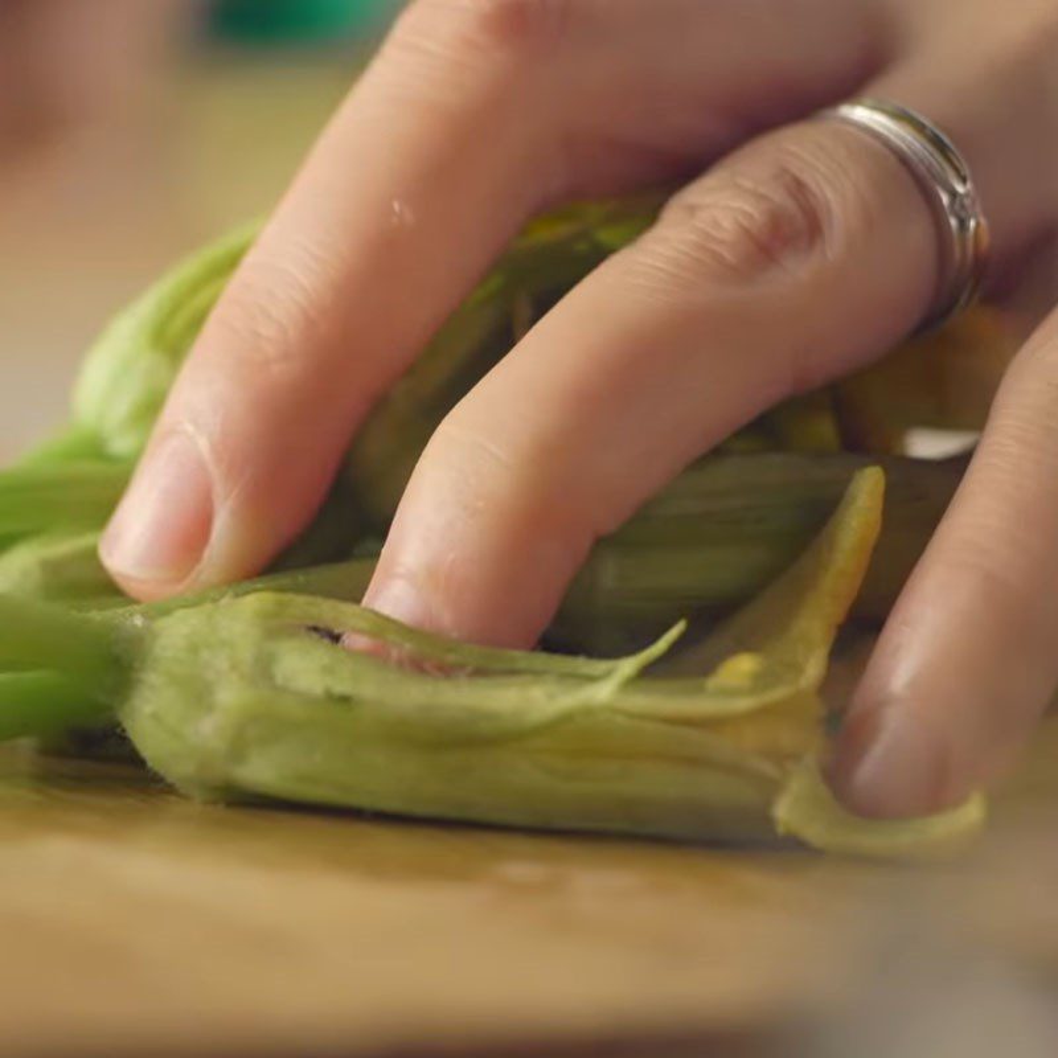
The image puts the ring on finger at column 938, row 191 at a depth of 8.4 inches.
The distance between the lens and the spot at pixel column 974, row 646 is 6.8 inches.
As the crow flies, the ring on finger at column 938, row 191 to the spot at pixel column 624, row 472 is 1.8 inches.
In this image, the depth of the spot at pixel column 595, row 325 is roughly 7.4 inches.
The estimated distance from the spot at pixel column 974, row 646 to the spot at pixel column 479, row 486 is 1.4 inches.
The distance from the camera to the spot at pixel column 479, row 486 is 7.1 inches.
